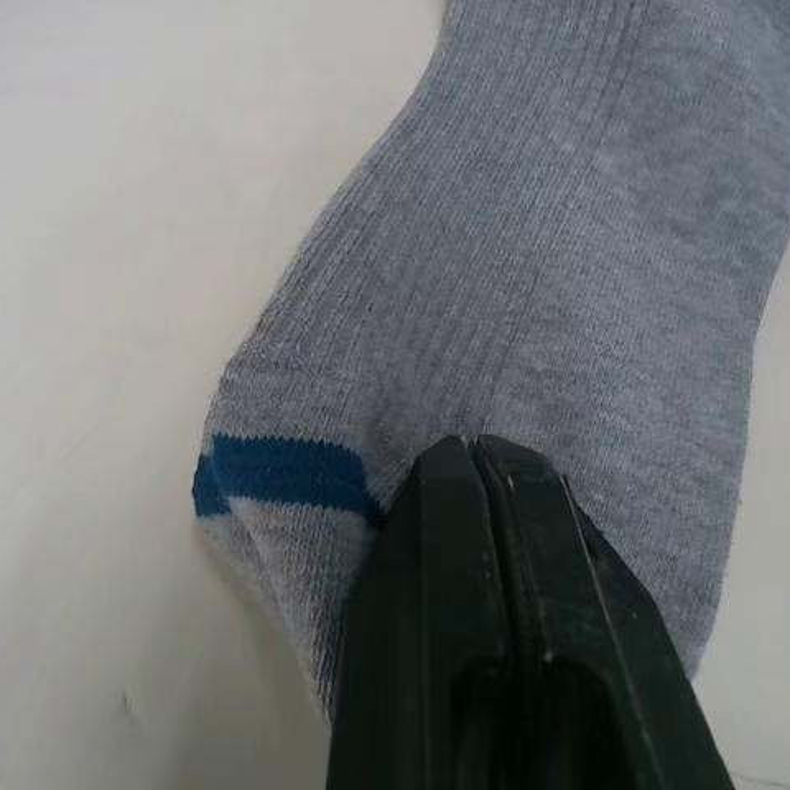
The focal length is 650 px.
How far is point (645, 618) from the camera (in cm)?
6.3
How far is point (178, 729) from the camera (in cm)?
8.7
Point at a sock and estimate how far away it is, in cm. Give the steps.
Location: (540, 267)
Opposite edges: (292, 266), (748, 398)
Size in pixels = √((748 − 292)² + (398 − 266)²) = 475 px
Real size ≈ 7.5 cm
Depth = focal length × real size / size in pixels = 650 × 7.5 / 475 = 10.3 cm
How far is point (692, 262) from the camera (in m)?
0.111
